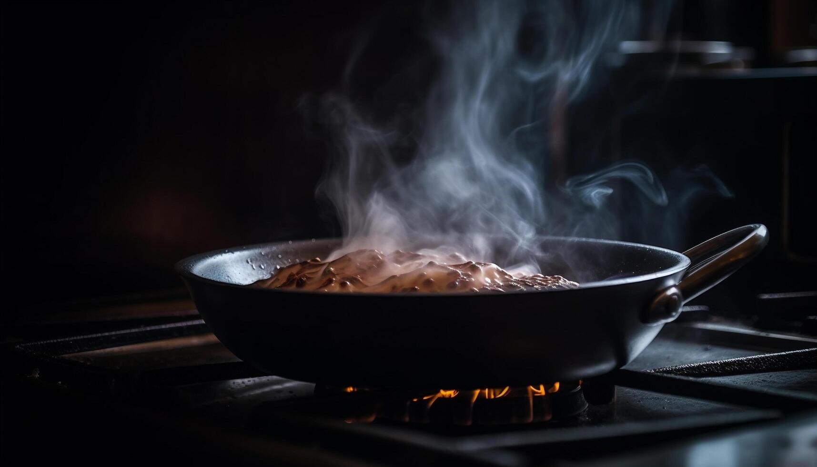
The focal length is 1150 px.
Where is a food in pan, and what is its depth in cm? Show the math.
Location: (407, 274)
Edge pixels: (252, 284), (576, 284)
Apparent span = 576 - 252 = 324 px
Real span ~ 18.9 cm
Depth = focal length * real span / apparent span = 1150 * 18.9 / 324 = 67.1 cm
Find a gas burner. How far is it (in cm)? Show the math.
Location: (457, 403)
Edge pixels: (322, 403), (587, 403)
Apparent span = 587 - 322 = 265 px
Real span ~ 14.3 cm
Depth = focal length * real span / apparent span = 1150 * 14.3 / 265 = 62.1 cm
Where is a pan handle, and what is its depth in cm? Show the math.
Location: (708, 270)
Edge pixels: (643, 320), (762, 224)
Apparent span = sqrt((762 - 643)**2 + (320 - 224)**2) = 153 px
Real span ~ 8.7 cm
Depth = focal length * real span / apparent span = 1150 * 8.7 / 153 = 65.4 cm
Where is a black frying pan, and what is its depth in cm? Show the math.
Location: (458, 318)
Edge pixels: (213, 330), (765, 245)
Apparent span = sqrt((765 - 213)**2 + (330 - 245)**2) = 559 px
Real span ~ 28.5 cm
Depth = focal length * real span / apparent span = 1150 * 28.5 / 559 = 58.6 cm
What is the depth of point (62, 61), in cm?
92.5
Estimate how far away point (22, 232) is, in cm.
91.7
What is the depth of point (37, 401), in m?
0.598
